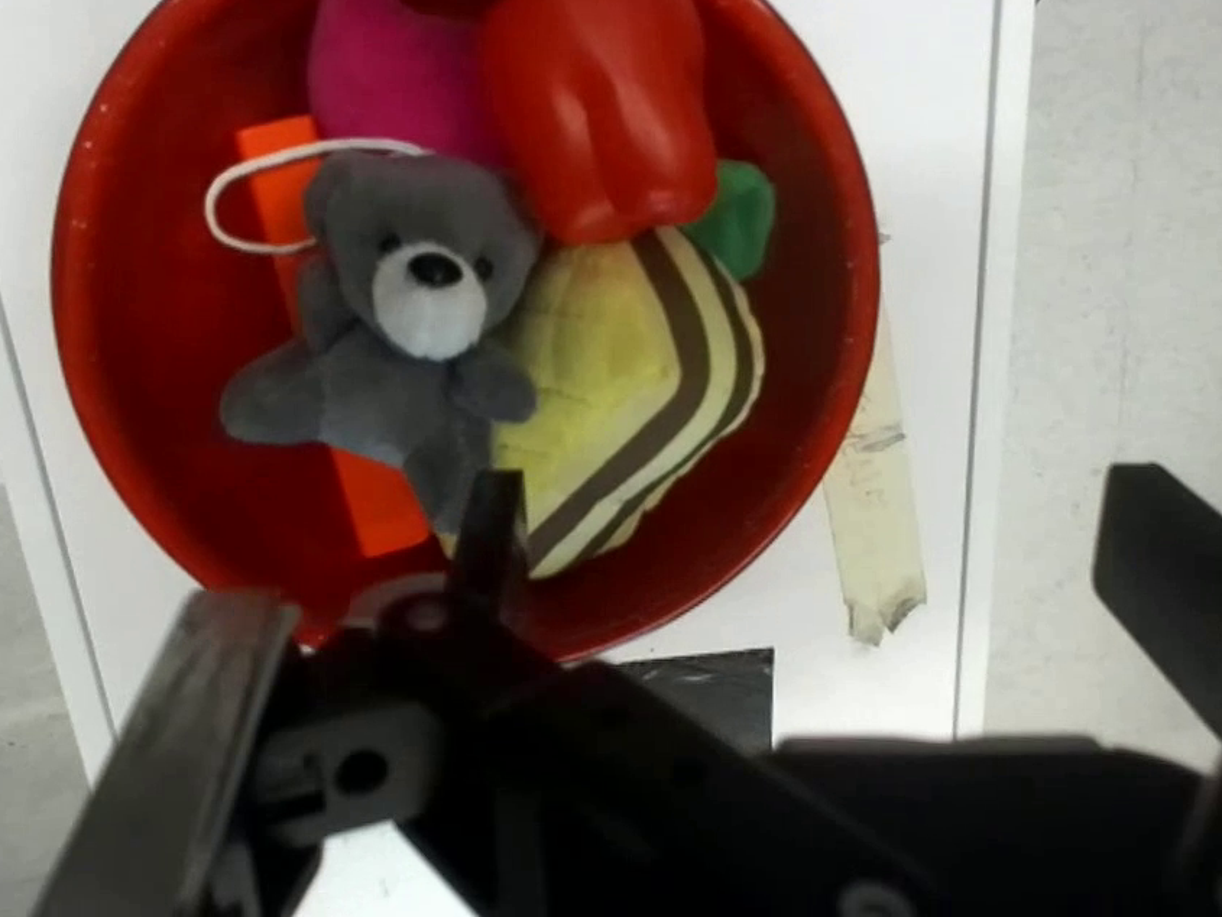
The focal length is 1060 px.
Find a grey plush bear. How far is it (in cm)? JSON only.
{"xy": [425, 297], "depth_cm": 16.8}
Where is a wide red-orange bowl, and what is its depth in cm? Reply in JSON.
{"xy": [180, 514], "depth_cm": 21.1}
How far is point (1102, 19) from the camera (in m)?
1.031
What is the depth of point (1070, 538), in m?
1.225
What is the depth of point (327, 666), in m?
0.112
